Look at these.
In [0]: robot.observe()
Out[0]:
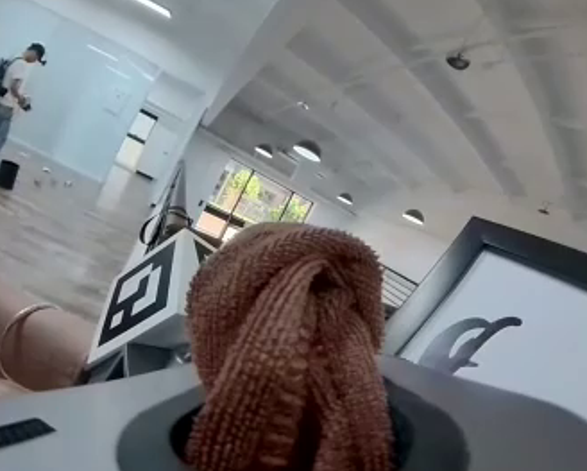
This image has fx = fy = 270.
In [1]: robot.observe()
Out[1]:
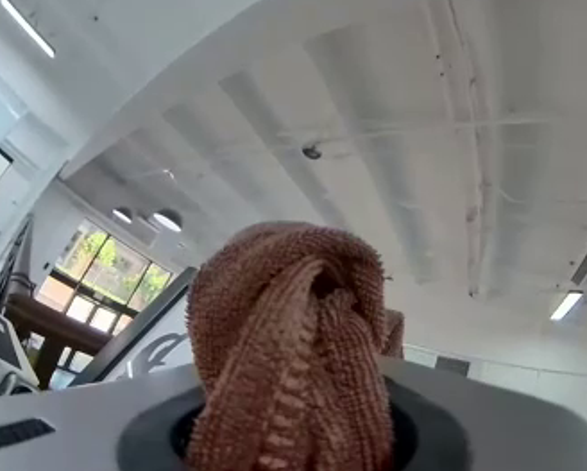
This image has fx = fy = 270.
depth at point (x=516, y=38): 1.37 m
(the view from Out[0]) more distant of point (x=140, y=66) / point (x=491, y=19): point (x=140, y=66)
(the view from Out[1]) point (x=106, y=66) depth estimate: 3.68 m
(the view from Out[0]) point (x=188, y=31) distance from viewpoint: 4.42 m
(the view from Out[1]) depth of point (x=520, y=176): 2.41 m
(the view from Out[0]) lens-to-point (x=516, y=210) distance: 5.22 m
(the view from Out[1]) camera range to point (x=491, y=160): 2.45 m
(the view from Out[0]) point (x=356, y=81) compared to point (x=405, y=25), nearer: point (x=405, y=25)
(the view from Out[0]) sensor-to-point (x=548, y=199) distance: 4.22 m
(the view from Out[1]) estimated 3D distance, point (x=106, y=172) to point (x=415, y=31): 8.73 m
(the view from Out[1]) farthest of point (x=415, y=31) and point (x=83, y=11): point (x=83, y=11)
